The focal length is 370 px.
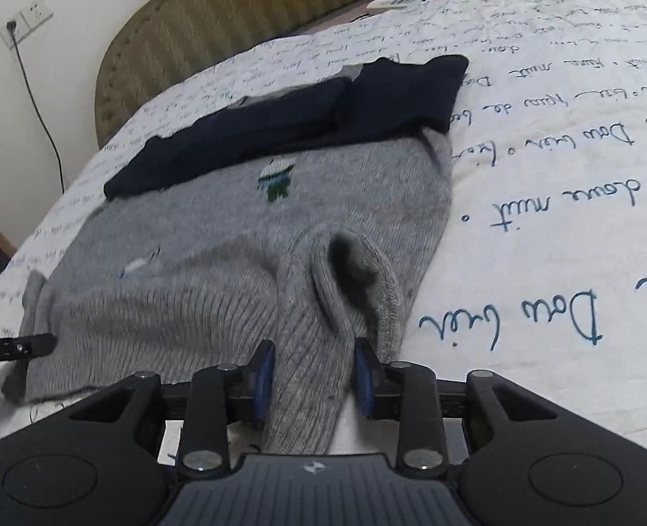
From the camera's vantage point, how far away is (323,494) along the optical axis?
0.050m

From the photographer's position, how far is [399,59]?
0.406m

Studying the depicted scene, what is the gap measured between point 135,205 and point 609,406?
44.0 cm

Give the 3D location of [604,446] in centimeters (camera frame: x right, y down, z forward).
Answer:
(5.3, 3.4, 5.0)

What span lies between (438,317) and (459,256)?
0.037m

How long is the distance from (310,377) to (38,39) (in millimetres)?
1241

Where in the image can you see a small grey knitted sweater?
(197, 247)

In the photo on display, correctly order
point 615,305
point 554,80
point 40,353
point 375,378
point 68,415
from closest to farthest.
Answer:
point 68,415 < point 375,378 < point 615,305 < point 40,353 < point 554,80

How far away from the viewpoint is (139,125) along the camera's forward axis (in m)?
0.718

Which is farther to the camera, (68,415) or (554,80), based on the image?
(554,80)

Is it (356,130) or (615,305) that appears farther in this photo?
(356,130)

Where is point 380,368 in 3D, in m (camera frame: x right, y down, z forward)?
(0.017, 0.031, 0.106)

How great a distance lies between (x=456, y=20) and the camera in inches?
18.76

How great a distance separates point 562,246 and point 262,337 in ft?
0.477

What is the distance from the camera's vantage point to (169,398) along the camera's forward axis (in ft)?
0.291

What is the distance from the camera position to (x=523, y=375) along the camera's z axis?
4.95 inches

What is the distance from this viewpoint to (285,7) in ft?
3.512

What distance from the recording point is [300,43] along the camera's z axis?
673 millimetres
